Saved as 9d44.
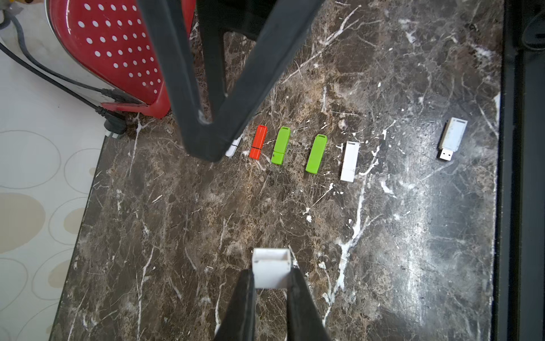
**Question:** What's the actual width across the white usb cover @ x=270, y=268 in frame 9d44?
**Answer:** 1.8 cm.

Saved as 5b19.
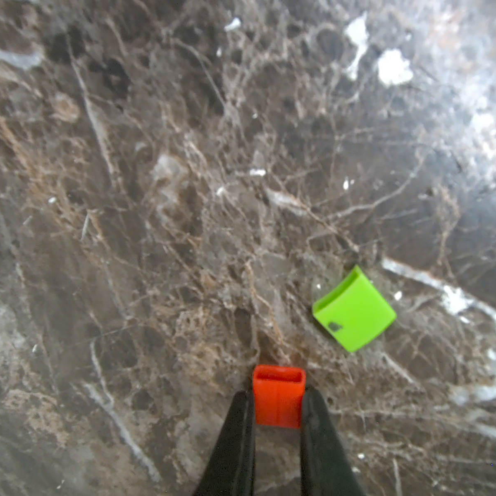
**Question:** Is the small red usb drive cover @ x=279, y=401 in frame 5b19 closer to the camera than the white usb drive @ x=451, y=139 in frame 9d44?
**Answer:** Yes.

